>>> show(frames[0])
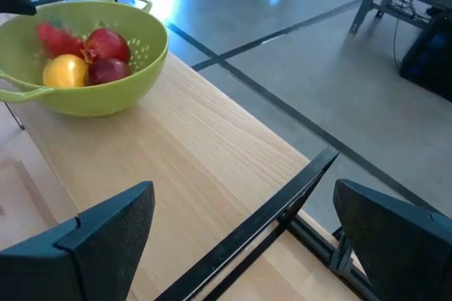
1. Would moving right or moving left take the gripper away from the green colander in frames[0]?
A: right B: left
A
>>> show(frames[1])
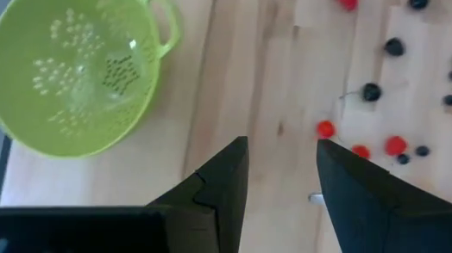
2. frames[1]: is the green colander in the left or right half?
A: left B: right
A
